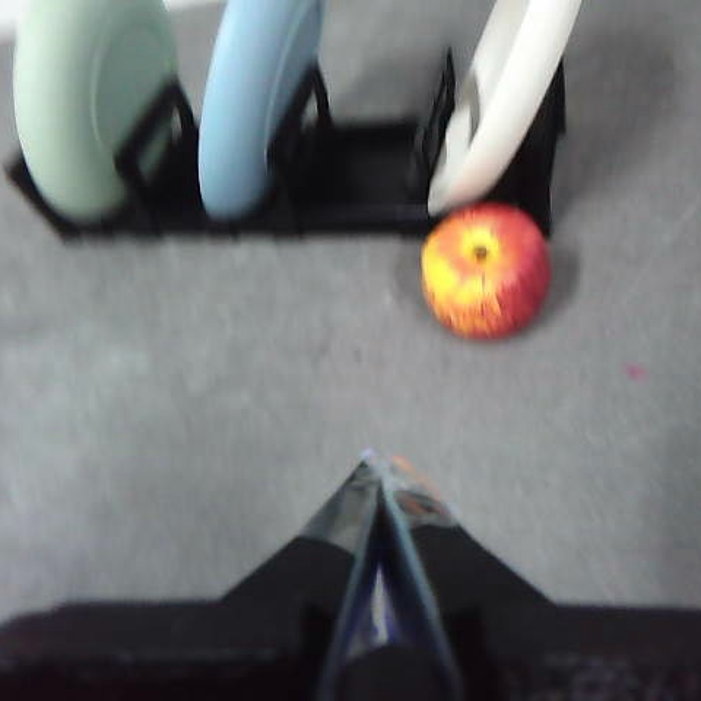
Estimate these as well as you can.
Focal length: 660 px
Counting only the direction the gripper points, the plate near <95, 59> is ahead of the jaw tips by 12.8 inches.
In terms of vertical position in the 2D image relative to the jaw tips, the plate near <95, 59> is further up.
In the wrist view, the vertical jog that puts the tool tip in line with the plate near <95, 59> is 3.6 inches up.
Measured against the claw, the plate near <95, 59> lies left.
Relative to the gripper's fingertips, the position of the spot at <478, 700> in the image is lower.
